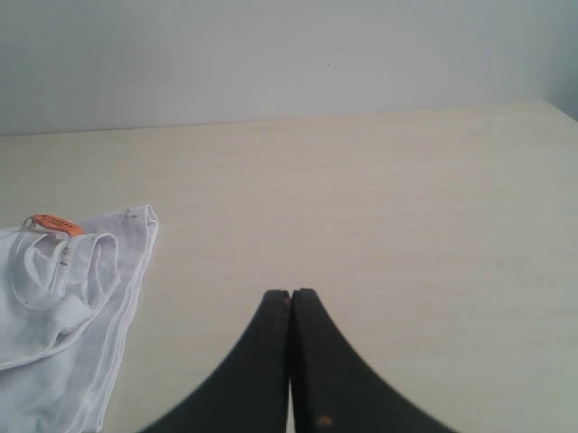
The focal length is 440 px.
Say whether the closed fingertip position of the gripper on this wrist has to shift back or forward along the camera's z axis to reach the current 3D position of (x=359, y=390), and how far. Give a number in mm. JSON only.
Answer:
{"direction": "back", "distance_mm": 48}

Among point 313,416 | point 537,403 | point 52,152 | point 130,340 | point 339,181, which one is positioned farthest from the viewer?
point 52,152

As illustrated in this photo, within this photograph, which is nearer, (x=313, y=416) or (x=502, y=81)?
(x=313, y=416)

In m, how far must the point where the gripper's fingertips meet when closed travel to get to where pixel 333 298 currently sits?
0.248

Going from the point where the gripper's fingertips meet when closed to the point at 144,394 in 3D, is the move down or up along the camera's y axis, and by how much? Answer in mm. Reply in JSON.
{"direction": "down", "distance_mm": 95}

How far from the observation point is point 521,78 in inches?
25.64

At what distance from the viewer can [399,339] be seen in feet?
1.065

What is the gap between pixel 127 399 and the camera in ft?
0.965

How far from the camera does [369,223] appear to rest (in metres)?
0.444

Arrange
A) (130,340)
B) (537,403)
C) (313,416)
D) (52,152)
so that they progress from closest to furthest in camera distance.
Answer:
(313,416), (537,403), (130,340), (52,152)

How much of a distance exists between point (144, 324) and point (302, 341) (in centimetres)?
28.9

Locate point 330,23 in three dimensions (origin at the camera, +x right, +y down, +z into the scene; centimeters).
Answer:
(5.5, -22.8, 58.0)

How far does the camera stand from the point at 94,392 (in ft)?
0.977

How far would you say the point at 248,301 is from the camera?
14.20 inches

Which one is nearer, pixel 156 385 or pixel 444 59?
pixel 156 385

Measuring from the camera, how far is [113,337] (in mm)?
332

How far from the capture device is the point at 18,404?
11.55 inches

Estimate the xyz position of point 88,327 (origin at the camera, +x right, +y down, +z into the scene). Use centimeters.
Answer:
(-15.1, 9.7, 34.1)

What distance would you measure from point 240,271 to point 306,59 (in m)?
0.344

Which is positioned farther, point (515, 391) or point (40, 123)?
point (40, 123)

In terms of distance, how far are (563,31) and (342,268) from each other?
487 mm

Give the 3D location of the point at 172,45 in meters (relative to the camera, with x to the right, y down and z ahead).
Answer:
(-0.151, -0.201, 0.587)

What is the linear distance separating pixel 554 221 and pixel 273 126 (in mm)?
373

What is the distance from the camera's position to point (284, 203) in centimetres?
47.9

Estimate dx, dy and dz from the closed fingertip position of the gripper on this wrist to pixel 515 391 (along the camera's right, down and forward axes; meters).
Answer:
(0.144, 0.090, 0.168)

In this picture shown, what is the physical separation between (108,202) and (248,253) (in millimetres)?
187

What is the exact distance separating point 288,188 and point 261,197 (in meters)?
0.034
